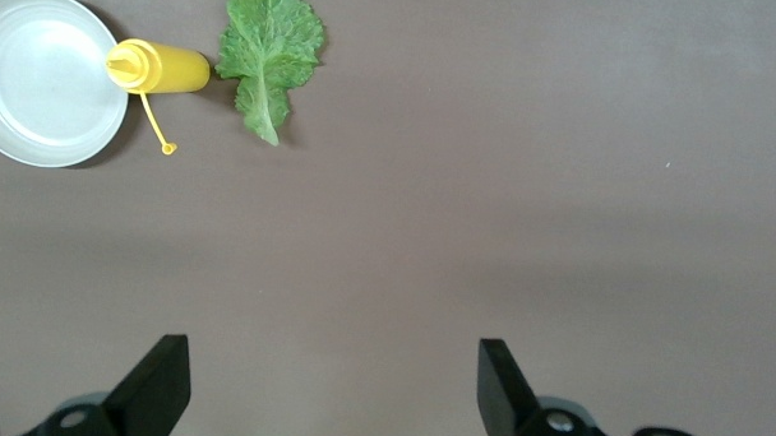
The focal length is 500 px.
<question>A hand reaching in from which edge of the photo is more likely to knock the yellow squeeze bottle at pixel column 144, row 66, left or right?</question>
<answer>left</answer>
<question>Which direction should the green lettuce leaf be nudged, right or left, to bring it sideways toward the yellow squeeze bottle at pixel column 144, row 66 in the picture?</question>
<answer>left</answer>
